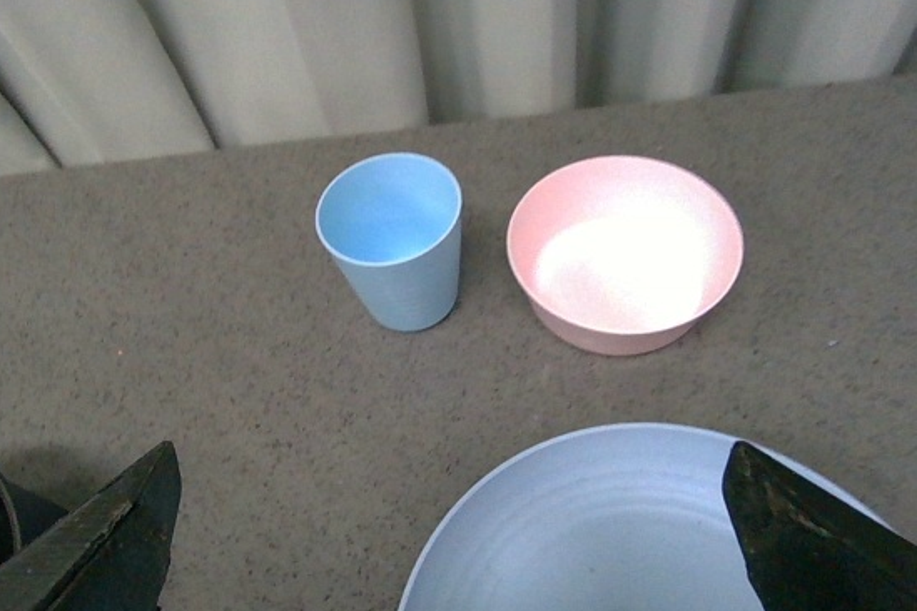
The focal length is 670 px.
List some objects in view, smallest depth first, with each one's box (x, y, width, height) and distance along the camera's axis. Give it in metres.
1. light blue cup: [316, 154, 147, 178], 0.387 m
2. pink bowl: [508, 155, 235, 201], 0.396 m

